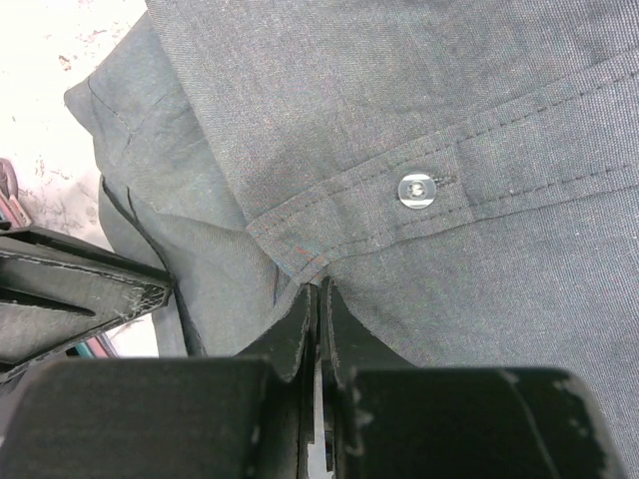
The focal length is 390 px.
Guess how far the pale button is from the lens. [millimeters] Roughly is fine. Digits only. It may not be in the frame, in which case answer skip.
117

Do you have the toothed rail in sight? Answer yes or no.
no

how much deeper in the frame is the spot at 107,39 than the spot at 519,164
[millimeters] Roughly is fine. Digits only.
110

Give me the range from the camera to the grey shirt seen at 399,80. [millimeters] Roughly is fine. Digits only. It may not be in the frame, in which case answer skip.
114

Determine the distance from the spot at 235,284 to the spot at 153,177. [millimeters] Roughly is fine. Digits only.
63

